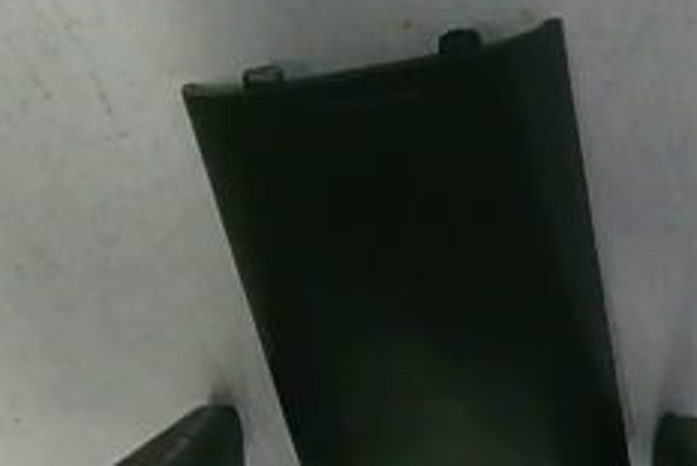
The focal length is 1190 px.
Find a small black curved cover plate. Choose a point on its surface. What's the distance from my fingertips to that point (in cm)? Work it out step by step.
Where the fingertips would meet: at (442, 443), depth ≈ 14.9 cm
Small black curved cover plate: at (401, 205), depth ≈ 12.3 cm
Forward = object depth − fingertip depth = 12.3 − 14.9 = -2.6 cm
Right of the fingertips ≈ -0.4 cm
Down from the fingertips ≈ -2.8 cm
Total distance = √(forward² + right² + down²) = √((-2.6)² + (-0.4)² + (-2.8)²) = 3.8 cm
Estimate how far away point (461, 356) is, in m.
0.13
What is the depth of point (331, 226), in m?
0.12
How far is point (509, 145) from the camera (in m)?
0.12
